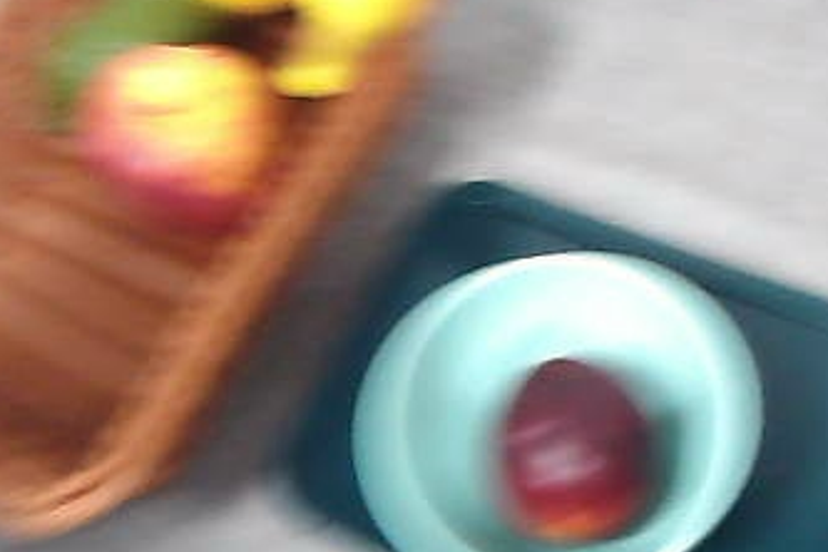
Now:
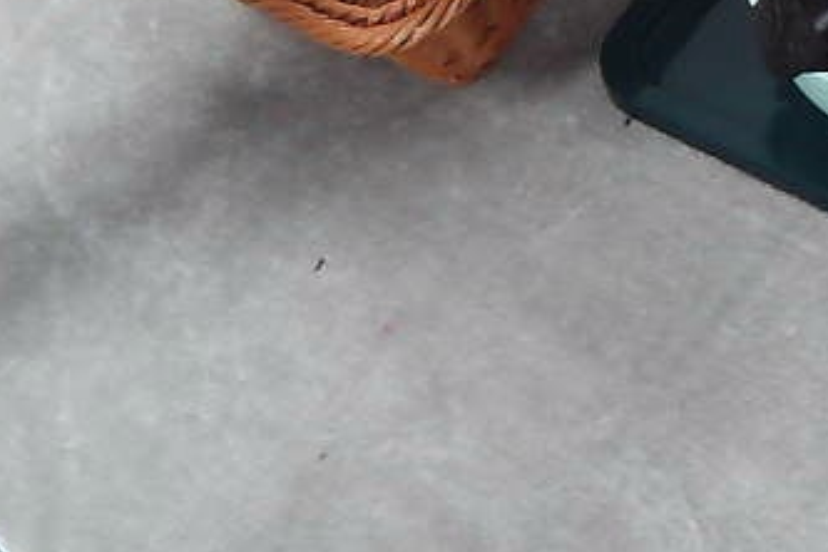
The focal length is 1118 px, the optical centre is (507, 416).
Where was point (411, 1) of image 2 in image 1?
[83, 482]
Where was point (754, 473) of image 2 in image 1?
out of view
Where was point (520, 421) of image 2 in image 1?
out of view
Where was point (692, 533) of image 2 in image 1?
out of view
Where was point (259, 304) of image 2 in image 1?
out of view
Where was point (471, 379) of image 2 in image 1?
out of view
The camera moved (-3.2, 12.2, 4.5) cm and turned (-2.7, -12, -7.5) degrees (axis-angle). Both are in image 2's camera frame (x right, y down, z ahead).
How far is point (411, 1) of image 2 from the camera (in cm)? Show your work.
Match in image 1: (83, 482)
Lens distortion: small
Without the rotation = (83, 482) rotated by (2.7, 12, 7.5) degrees = (333, 389)
Disparity in y = 389 - 1 = 388 px
Pixels from centre = 389 - 416 = -27 px
Depth = (focal length × move down - pixels from centre × move ahead) / disparity = (1118 × 12.2 - (-27) × 4.5) / 388 = (13639.6 - (-121.5)) / 388 = 13761.1 / 388 = 35.5 cm
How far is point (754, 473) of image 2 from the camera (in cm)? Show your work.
Match in image 1: out of view, so can't triangulate
Estimated depth ≈ 32.2 cm
